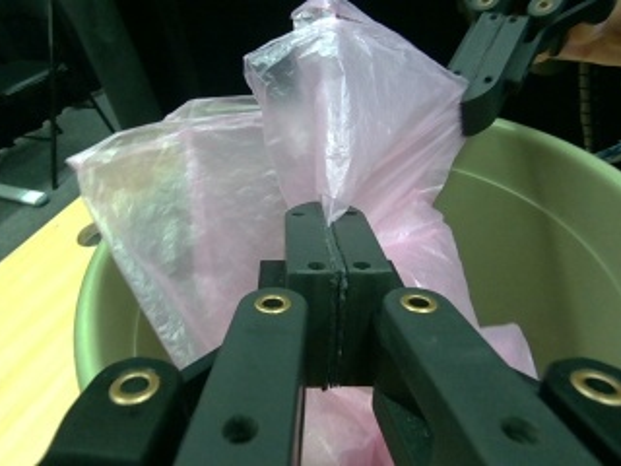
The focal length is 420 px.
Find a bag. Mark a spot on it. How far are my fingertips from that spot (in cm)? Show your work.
Where the fingertips would meet: at (324, 240), depth ≈ 11.2 cm
Bag: at (195, 212), depth ≈ 15.2 cm
Ahead = object depth - fingertip depth = 15.2 - 11.2 = 4.0 cm
Right of the fingertips ≈ -4.3 cm
Down from the fingertips ≈ -0.9 cm
Straight-line distance = √(ahead² + right² + down²) = √(4.0² + (-4.3)² + (-0.9)²) = 5.9 cm
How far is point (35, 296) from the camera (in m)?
0.444
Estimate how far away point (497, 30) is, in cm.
15.6
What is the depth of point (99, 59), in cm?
140.7
